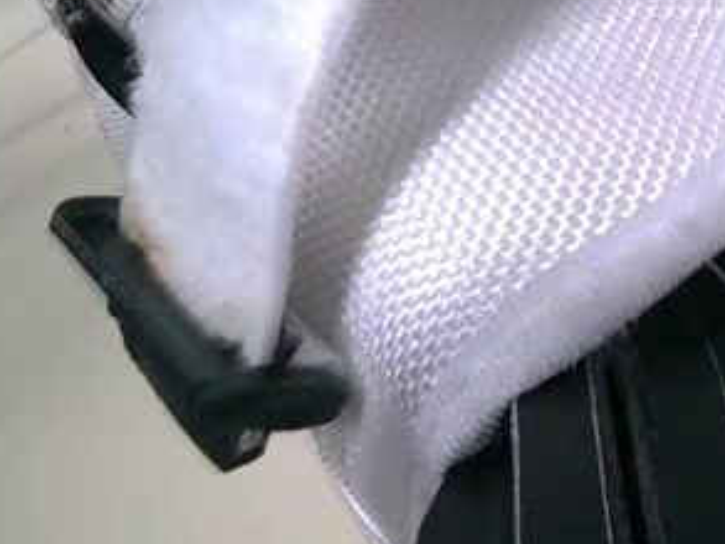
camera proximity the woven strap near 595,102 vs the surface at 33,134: the woven strap near 595,102
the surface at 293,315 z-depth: 8.9cm
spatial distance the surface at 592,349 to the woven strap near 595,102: 2.3cm
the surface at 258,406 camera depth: 8.6cm
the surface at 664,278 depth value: 7.8cm
